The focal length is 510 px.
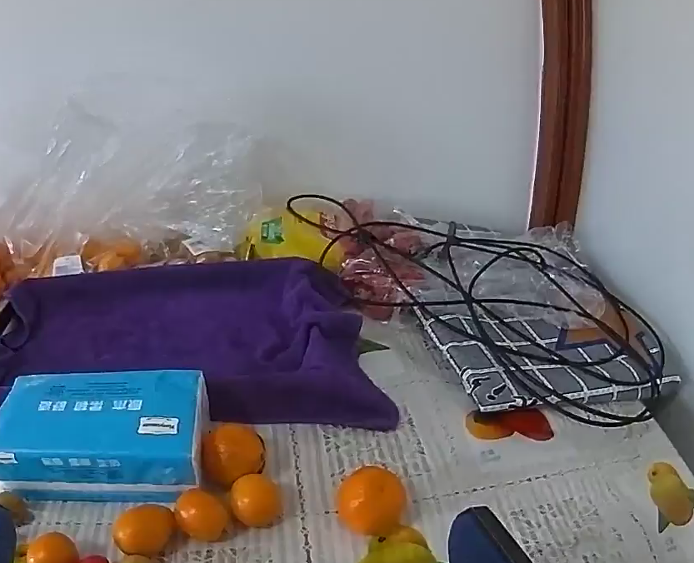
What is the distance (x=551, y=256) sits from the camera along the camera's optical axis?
63.0cm

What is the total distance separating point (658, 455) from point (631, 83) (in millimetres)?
436

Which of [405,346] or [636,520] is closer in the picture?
[636,520]

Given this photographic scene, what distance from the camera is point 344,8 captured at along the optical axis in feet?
1.91

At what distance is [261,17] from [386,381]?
0.45 meters

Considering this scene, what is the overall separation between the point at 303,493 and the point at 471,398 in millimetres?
174

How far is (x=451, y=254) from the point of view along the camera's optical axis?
598 millimetres

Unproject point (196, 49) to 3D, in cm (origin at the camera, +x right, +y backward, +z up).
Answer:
(-16.7, -56.6, 29.0)

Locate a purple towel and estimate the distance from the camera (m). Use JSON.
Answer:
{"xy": [172, 336], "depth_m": 0.484}

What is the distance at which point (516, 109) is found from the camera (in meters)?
0.69

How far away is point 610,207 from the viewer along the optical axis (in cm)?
63.5

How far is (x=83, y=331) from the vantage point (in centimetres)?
48.6

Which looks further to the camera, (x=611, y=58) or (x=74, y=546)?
(x=611, y=58)

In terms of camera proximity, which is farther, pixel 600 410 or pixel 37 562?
pixel 600 410

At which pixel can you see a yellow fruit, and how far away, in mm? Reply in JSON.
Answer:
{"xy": [289, 236], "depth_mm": 598}

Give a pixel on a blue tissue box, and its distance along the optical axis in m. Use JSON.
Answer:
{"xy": [98, 435], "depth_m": 0.291}

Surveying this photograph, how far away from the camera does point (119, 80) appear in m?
0.49

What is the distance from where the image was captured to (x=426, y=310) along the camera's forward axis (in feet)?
1.64

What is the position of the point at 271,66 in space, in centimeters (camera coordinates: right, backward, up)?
(-8.1, -59.7, 27.0)

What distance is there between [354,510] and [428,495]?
0.07 metres
